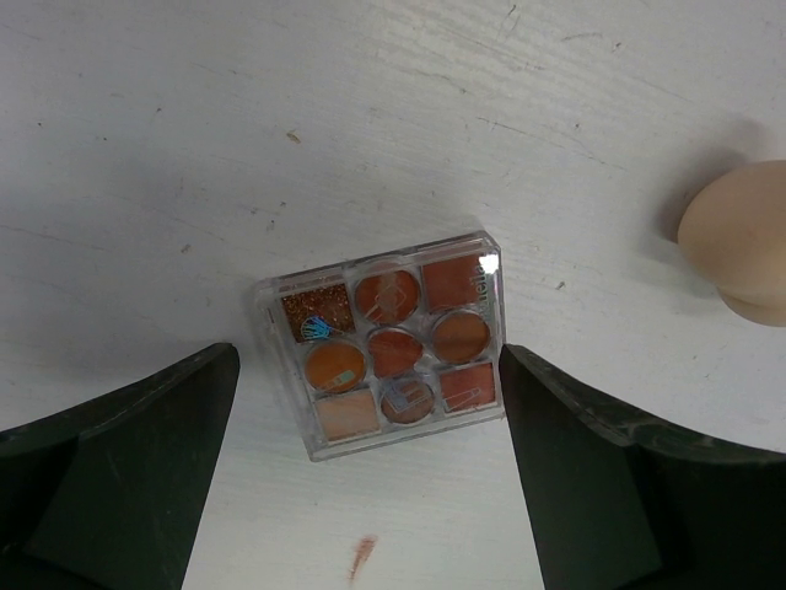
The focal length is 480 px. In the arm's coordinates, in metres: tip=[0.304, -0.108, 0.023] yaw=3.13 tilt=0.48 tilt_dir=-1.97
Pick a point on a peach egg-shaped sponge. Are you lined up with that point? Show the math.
Peach egg-shaped sponge: at (743, 240)
Where the gripper would land: (365, 350)
Offset right in the picture ~ 0.098 m
Offset up in the picture ~ 0.039 m
Picture right, in the arm's axes = (cos(yaw), sin(yaw)) = (cos(3.13), sin(3.13)) = (-1.000, 0.012)
Picture up, in the arm's axes = (-sin(yaw), cos(yaw)) = (-0.012, -1.000)
Move = offset right * picture right + offset up * picture up = 0.098 * (-1.000, 0.012) + 0.039 * (-0.012, -1.000) = (-0.098, -0.038) m
Goal = tip + move = (0.304, -0.108) + (-0.098, -0.038) = (0.206, -0.146) m
Distance to move = sqrt((-0.098)**2 + (-0.038)**2) = 0.105 m
Lined up (within 0.02 m)? 0.105 >= 0.02, so no
